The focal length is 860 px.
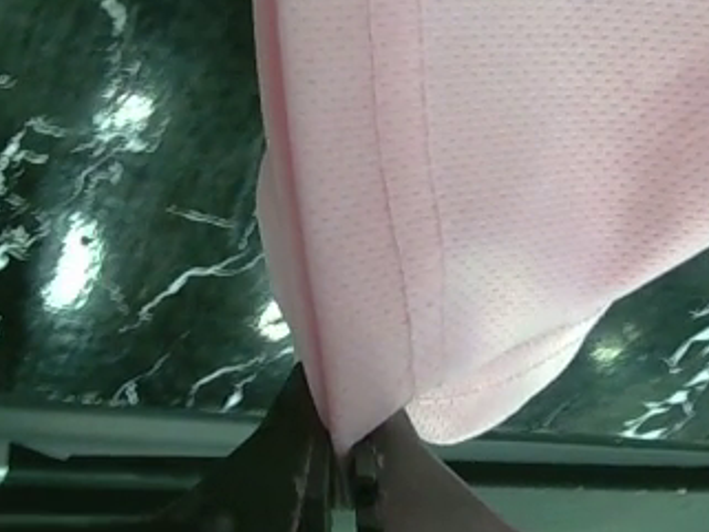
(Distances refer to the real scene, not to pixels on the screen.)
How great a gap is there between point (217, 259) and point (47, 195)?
0.137ft

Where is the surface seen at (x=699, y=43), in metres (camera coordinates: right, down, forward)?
(0.060, -0.039, 0.150)

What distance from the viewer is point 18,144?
0.160m

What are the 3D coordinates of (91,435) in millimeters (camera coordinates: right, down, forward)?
(-78, 51, 257)

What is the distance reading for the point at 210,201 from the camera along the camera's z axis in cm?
18.1

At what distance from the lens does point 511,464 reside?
0.319 ft

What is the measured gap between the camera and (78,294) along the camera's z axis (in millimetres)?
198

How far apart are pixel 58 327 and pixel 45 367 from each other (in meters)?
0.019

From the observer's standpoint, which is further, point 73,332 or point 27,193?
point 73,332

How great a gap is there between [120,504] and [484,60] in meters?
0.204

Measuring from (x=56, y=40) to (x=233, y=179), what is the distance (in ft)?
0.153

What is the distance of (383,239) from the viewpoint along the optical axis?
128mm

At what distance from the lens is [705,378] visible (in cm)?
29.8

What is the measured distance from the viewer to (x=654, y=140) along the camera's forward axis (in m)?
0.157

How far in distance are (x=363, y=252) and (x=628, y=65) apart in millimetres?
61

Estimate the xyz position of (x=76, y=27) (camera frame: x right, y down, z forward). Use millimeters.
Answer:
(-46, -39, 142)

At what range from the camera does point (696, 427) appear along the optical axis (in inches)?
13.10

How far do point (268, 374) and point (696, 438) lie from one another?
0.195 metres

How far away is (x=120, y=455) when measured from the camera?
0.886ft
